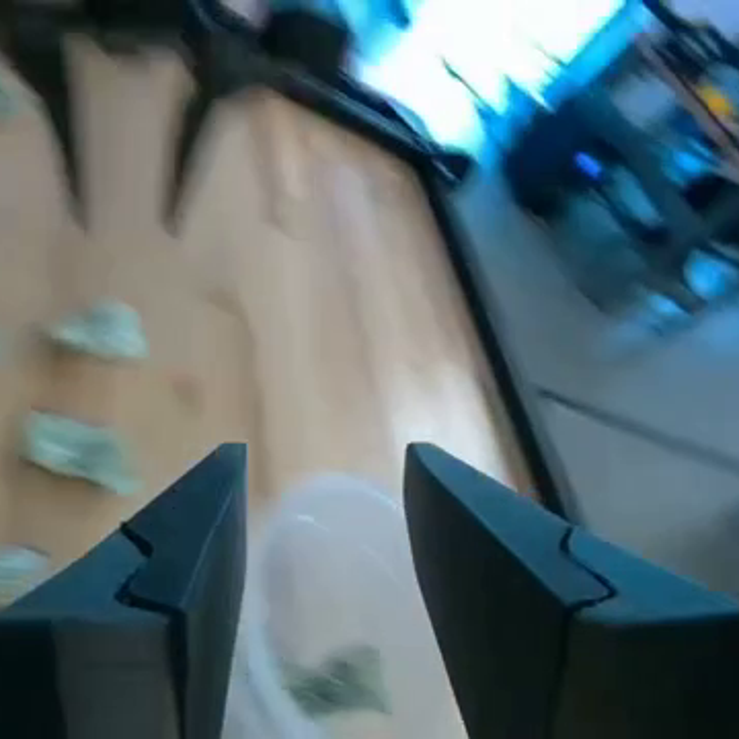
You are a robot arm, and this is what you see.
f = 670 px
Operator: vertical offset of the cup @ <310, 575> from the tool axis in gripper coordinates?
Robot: down 12 cm
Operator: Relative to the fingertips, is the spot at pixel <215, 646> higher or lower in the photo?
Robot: lower
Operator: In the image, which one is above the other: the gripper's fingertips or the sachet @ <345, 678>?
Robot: the gripper's fingertips
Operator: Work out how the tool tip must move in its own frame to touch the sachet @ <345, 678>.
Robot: right 2 cm; down 16 cm; forward 11 cm
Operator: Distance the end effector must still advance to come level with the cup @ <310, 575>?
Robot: 13 cm
